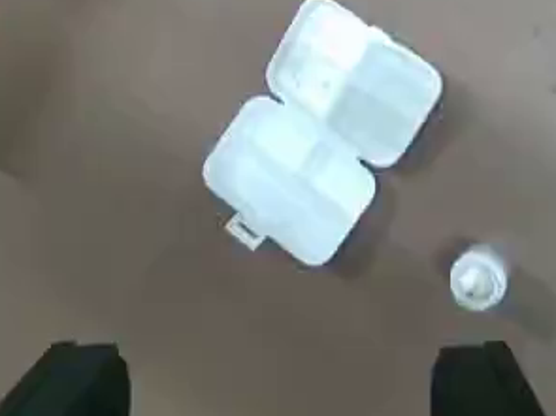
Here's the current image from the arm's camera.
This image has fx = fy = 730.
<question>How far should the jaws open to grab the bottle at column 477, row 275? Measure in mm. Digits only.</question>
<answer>34</answer>
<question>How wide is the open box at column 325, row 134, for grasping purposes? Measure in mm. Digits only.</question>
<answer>98</answer>
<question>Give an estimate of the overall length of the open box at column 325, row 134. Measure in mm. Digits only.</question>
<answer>163</answer>
